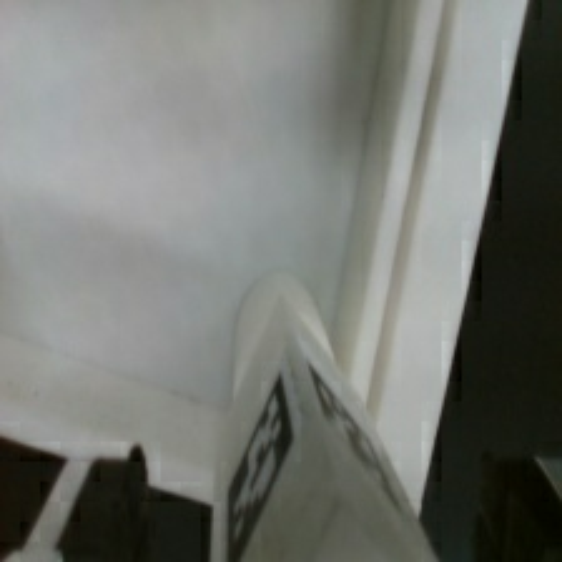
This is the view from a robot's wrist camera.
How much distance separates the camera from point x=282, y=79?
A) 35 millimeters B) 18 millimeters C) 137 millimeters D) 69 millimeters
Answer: C)
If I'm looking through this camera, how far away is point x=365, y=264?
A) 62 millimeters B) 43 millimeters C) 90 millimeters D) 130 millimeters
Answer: D)
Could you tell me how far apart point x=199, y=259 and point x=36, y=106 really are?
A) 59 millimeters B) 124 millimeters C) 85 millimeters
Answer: A)
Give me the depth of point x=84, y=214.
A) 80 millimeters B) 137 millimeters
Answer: B)
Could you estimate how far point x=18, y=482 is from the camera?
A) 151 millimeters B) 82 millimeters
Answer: A)
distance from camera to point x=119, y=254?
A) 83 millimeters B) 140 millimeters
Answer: B)
